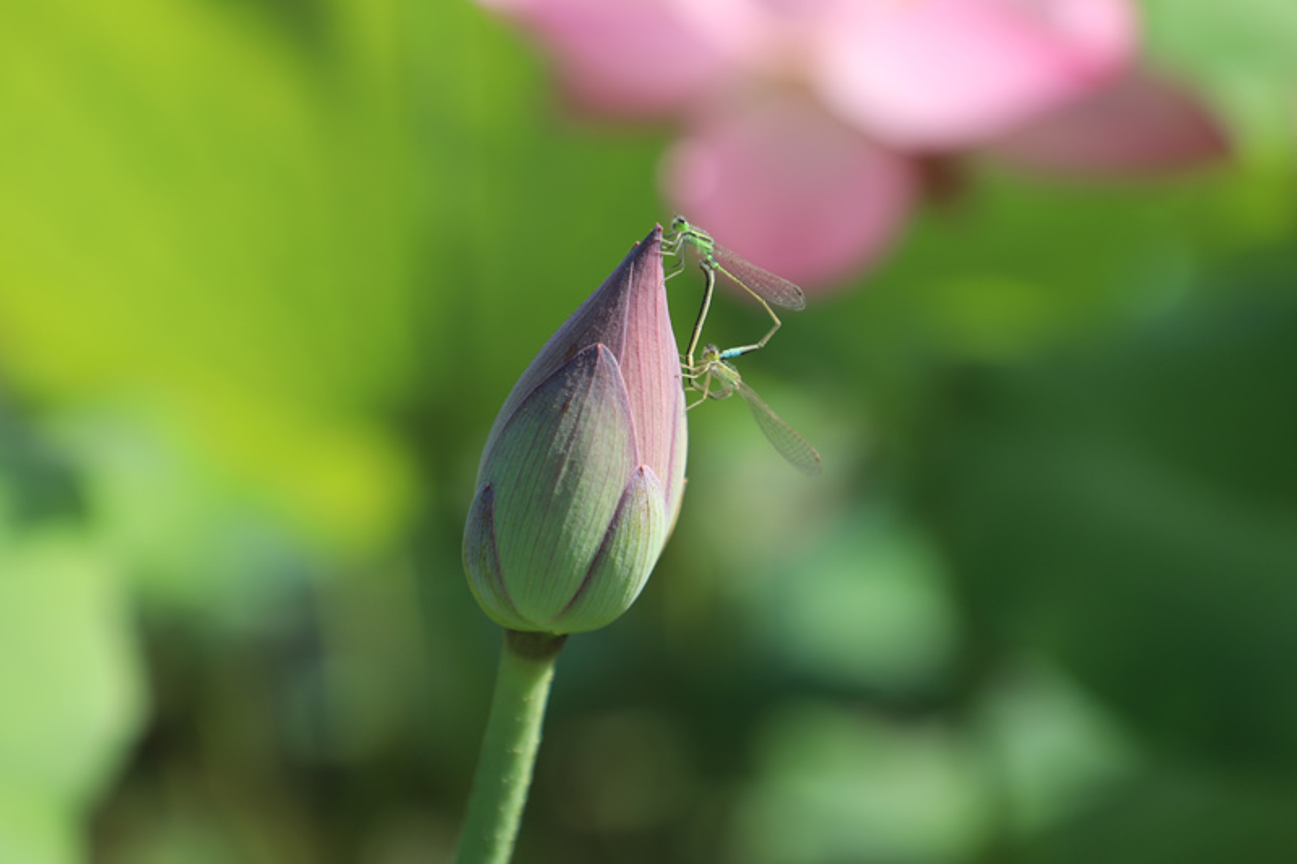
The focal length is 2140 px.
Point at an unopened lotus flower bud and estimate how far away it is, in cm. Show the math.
Position in the image: (584, 464)
Opposite edges: (529, 629), (659, 227)
Size in pixels = sqrt((659 - 529)**2 + (629 - 227)**2) = 422 px
Actual size ~ 5.5 cm
Depth = focal length * actual size / size in pixels = 2140 * 5.5 / 422 = 27.9 cm
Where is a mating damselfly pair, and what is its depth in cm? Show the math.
Position in the image: (714, 359)
Opposite edges: (681, 216), (804, 472)
Size in pixels = sqrt((804 - 681)**2 + (472 - 216)**2) = 284 px
Actual size ~ 4.6 cm
Depth = focal length * actual size / size in pixels = 2140 * 4.6 / 284 = 34.7 cm
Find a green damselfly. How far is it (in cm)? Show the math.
Position in the image: (733, 274)
Opposite edges: (672, 234), (780, 323)
Size in pixels = sqrt((780 - 672)**2 + (323 - 234)**2) = 140 px
Actual size ~ 2.4 cm
Depth = focal length * actual size / size in pixels = 2140 * 2.4 / 140 = 36.7 cm
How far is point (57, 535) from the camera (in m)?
0.439
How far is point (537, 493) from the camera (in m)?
0.281
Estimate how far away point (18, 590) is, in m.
0.420
